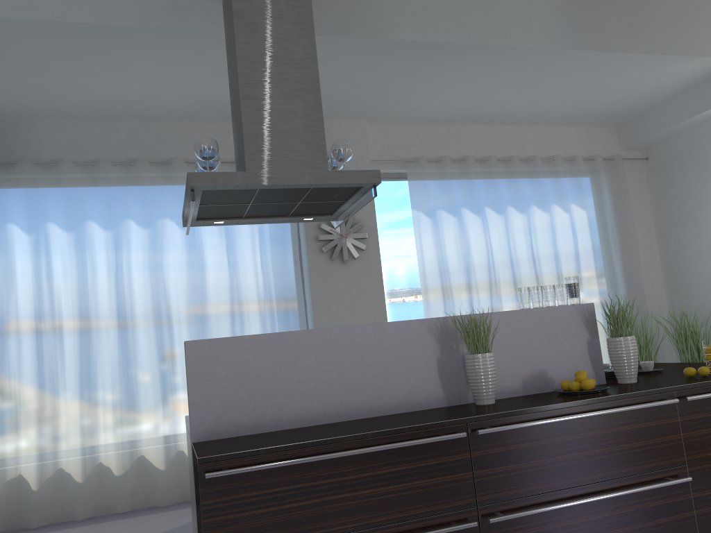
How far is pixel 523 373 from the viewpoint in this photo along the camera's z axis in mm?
3230

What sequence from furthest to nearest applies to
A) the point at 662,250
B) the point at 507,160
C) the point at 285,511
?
the point at 662,250 > the point at 507,160 > the point at 285,511

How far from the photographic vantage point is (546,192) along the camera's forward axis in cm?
693

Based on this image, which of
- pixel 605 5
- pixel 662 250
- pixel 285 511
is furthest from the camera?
pixel 662 250

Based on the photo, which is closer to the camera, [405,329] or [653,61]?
[405,329]

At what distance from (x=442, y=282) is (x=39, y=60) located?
13.5 ft

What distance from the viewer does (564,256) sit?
273 inches

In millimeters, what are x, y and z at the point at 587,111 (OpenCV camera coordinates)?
(2567, -1720, 6825)

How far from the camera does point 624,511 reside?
2741 mm

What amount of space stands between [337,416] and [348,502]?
56cm

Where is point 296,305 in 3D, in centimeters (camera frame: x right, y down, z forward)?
(-56, 38, 590)

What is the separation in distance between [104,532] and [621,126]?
691 cm

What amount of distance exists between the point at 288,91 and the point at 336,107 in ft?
9.48

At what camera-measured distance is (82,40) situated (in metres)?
4.30

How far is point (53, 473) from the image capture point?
512 cm

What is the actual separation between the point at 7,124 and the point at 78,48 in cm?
160

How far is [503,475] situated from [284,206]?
1.88 meters

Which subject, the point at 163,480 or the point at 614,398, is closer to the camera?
the point at 614,398

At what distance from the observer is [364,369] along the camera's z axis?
2.98 m

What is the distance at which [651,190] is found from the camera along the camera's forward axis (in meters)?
7.44

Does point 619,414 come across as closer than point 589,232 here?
Yes

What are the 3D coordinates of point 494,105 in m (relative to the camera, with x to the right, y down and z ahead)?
(1.43, -1.66, 6.35)

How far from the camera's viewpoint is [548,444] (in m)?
2.68
